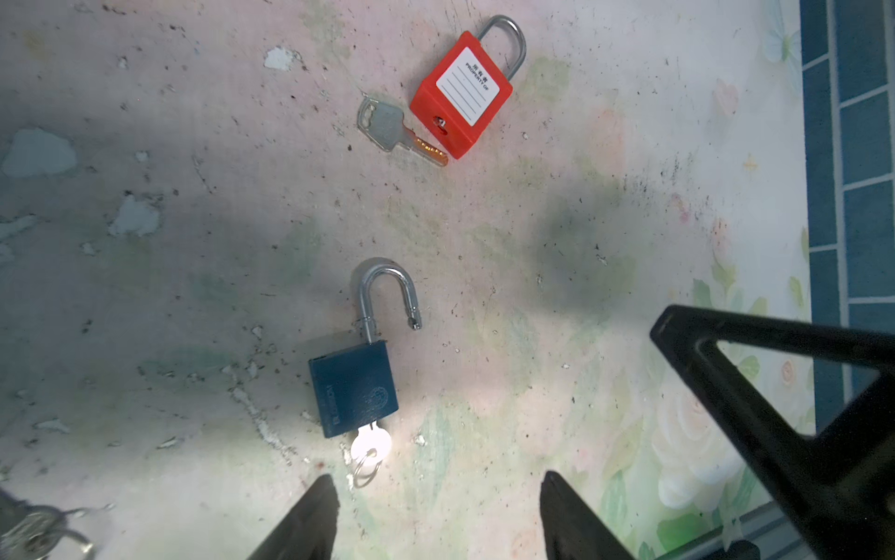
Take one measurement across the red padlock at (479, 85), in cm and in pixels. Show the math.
Real span: about 3.9 cm
Opposite edges: (445, 56), (502, 104)
Apparent span = sqrt((502 - 445)^2 + (104 - 56)^2) = 75 px
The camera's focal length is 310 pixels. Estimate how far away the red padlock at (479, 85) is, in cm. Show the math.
Distance = focal length * real span / apparent span = 310 * 3.9 / 75 = 16.1 cm
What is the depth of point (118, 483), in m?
0.13
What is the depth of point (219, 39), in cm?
14.3
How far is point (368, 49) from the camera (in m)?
0.17
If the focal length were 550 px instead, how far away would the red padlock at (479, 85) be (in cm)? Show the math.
Distance = focal length * real span / apparent span = 550 * 3.9 / 75 = 28.6 cm
